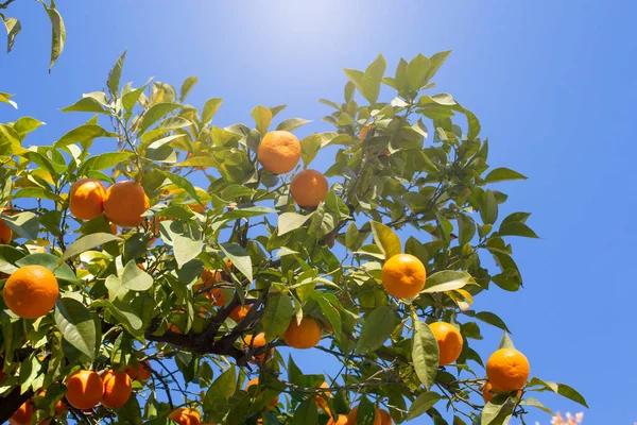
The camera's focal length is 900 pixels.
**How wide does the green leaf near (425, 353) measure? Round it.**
4 centimeters

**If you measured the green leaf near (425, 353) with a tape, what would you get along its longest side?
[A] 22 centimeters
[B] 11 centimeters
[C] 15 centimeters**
B

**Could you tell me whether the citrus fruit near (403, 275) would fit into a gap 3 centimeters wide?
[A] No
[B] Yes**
A

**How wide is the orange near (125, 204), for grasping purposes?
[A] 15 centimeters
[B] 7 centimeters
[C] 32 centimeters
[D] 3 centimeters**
B

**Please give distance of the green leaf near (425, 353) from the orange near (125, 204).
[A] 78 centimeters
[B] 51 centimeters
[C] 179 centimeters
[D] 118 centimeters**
B

